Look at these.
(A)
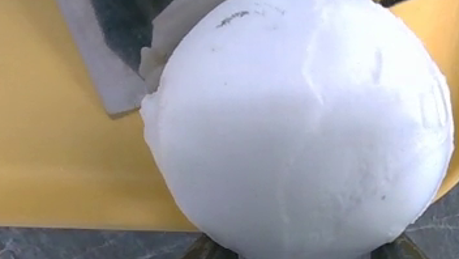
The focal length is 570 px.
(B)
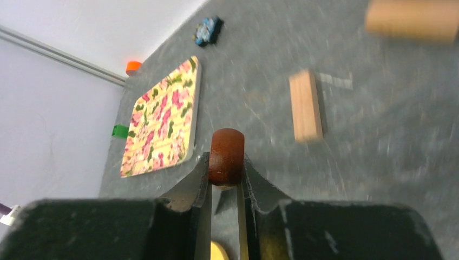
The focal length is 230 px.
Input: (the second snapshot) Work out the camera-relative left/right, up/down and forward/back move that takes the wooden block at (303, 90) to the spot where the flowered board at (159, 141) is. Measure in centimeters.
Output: Left: 22.1 cm; down: 6.4 cm; forward: 24.0 cm.
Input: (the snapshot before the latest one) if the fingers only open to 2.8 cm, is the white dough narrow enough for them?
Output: No.
